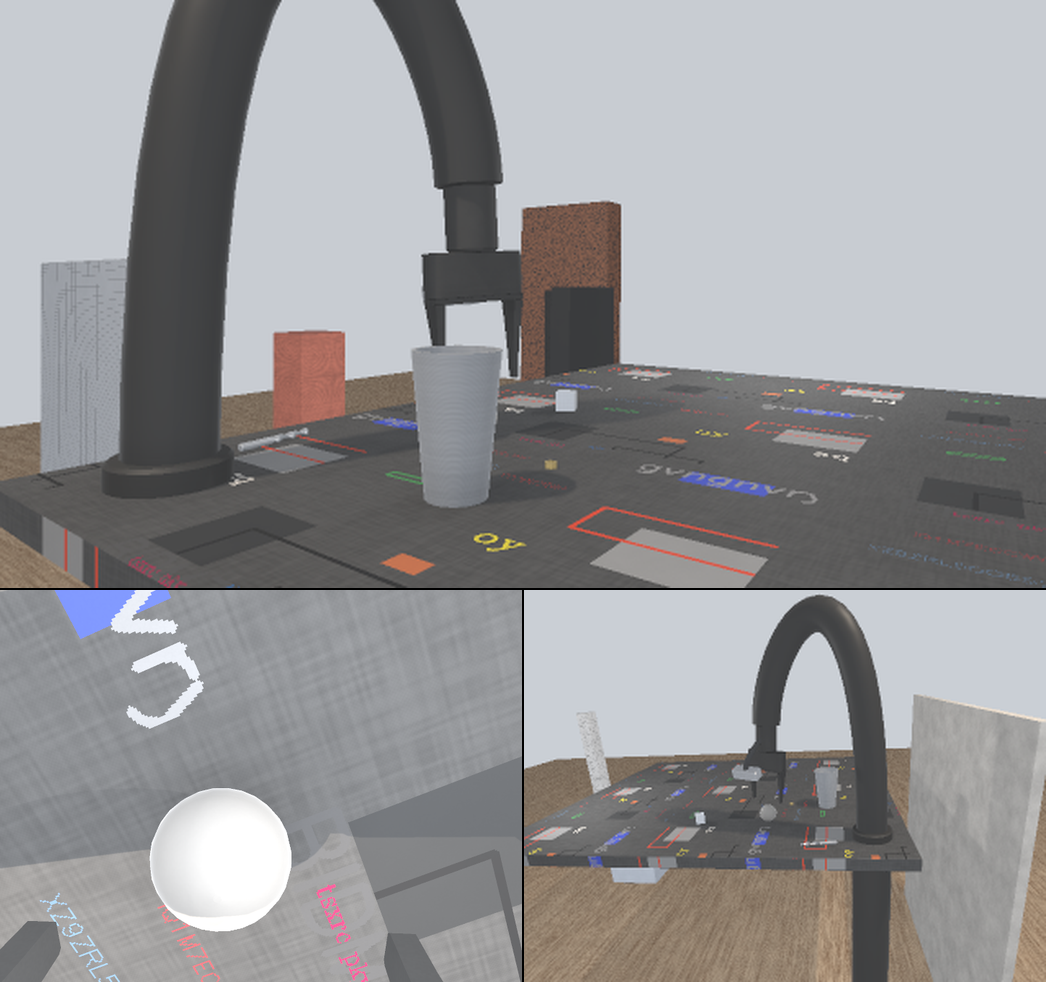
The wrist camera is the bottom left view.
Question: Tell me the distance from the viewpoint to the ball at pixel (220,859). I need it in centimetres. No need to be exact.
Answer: 10 centimetres

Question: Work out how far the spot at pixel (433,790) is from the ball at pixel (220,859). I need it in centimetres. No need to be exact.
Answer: 8 centimetres

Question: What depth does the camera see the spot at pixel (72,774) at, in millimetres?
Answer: 136 millimetres

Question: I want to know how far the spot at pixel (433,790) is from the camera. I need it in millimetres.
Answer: 143 millimetres

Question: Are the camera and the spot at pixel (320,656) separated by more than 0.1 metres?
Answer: Yes

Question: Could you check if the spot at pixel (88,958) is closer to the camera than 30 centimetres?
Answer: Yes

